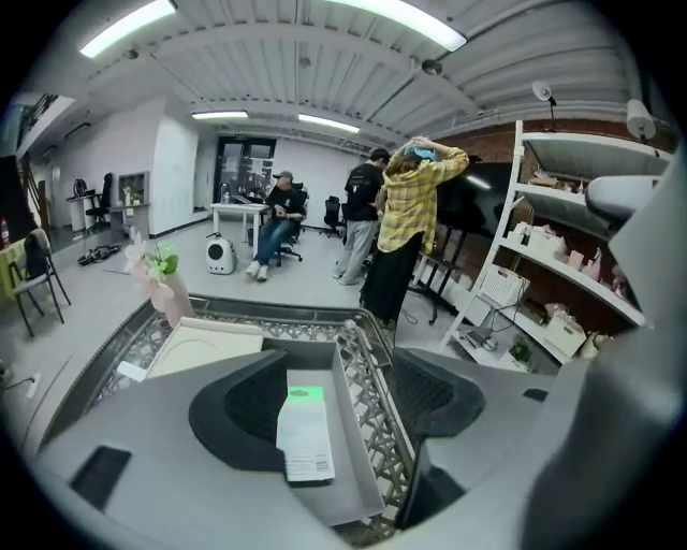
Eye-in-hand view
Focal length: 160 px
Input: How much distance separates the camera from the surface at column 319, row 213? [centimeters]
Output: The depth is 480.4 centimeters.
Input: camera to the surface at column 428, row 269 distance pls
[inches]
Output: About 88.2 inches from the camera.
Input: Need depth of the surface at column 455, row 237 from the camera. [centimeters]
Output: Looks like 184.3 centimeters.
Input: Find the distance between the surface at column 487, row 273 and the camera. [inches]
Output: Maybe 35.8 inches.
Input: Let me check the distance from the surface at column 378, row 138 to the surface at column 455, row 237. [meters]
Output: 3.123 meters or so.
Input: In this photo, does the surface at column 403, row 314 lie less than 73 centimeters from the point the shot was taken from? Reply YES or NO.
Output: NO
